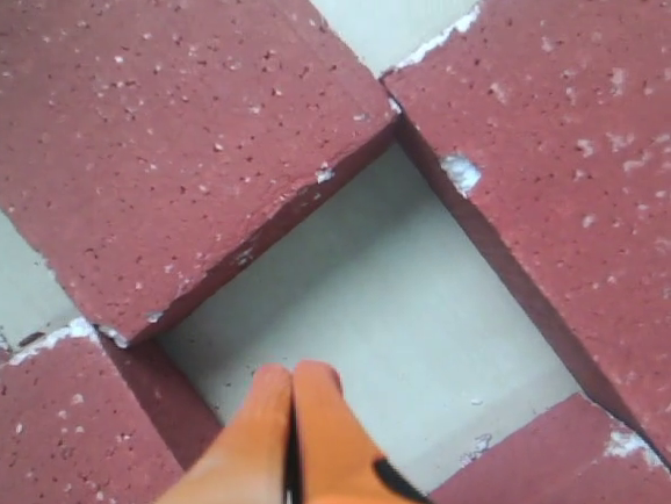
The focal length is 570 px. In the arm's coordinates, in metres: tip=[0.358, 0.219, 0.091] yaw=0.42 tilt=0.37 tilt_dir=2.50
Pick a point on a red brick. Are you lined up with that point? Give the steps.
Red brick: at (48, 453)
Going straight down, the gripper lands at: (342, 327)
Error right in the picture ≈ -0.090 m
Error up in the picture ≈ -0.037 m
Picture right, in the arm's axes = (cos(yaw), sin(yaw)) = (cos(0.42), sin(0.42)) = (0.913, 0.408)
Picture up, in the arm's axes = (-sin(yaw), cos(yaw)) = (-0.408, 0.913)
Move = error right × picture right + error up × picture up = -0.090 × (0.913, 0.408) + (-0.037) × (-0.408, 0.913) = (-0.067, -0.071) m
Target = tip + move = (0.358, 0.219) + (-0.067, -0.071) = (0.291, 0.148) m
Distance to move = √((-0.067)² + (-0.071)²) = 0.098 m
Lined up (within 0.02 m)? 0.098 ≥ 0.02, so no
